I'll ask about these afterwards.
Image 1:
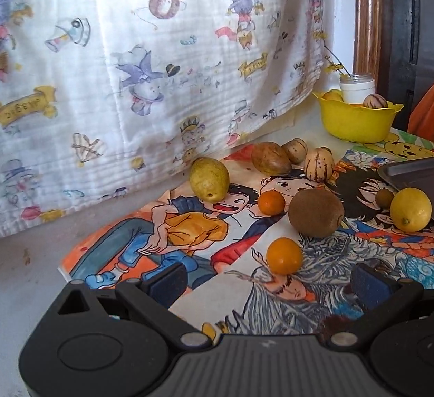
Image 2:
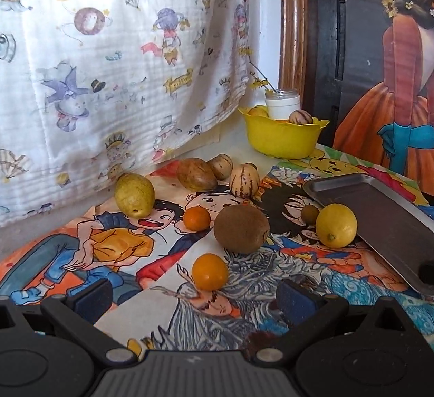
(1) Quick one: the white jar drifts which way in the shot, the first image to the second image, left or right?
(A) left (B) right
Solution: (A)
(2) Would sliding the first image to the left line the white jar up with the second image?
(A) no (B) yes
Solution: (B)
